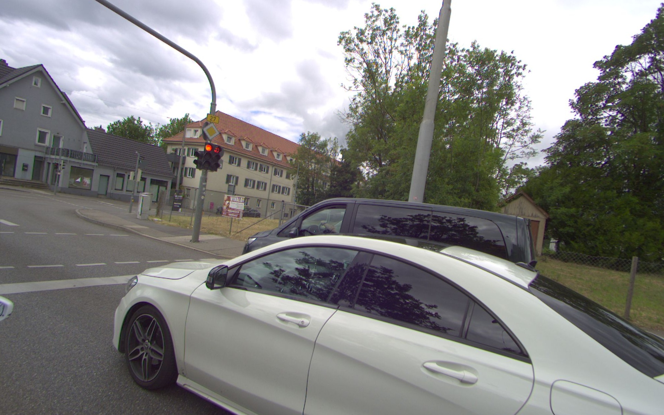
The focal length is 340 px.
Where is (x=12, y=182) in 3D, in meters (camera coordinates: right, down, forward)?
(-30.87, -3.17, 32.83)

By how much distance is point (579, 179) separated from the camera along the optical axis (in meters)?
20.5

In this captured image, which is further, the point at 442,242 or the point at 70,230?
the point at 70,230

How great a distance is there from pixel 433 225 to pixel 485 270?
275 centimetres

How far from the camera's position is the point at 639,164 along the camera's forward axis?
1993cm

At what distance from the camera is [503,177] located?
60.8ft

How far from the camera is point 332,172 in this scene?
46.8m

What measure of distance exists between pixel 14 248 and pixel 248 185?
5201 centimetres

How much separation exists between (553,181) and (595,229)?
3513mm

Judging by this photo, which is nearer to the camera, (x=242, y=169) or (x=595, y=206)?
(x=595, y=206)

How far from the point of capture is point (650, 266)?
20.2m

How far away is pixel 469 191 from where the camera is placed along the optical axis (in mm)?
12123

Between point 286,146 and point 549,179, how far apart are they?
174 ft

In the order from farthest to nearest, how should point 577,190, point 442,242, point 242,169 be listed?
point 242,169 → point 577,190 → point 442,242

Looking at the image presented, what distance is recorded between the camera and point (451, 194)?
11.3 m

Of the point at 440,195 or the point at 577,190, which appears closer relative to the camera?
the point at 440,195

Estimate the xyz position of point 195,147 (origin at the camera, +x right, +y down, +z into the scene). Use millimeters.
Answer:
(-20040, -9700, 49645)

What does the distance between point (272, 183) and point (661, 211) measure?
51028mm

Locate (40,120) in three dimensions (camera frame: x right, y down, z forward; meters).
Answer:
(-30.28, -9.53, 35.28)

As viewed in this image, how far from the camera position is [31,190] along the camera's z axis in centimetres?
3173

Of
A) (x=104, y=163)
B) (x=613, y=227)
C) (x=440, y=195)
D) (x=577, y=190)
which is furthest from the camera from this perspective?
(x=104, y=163)

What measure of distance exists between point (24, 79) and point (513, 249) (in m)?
46.3

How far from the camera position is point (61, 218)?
13.8 meters
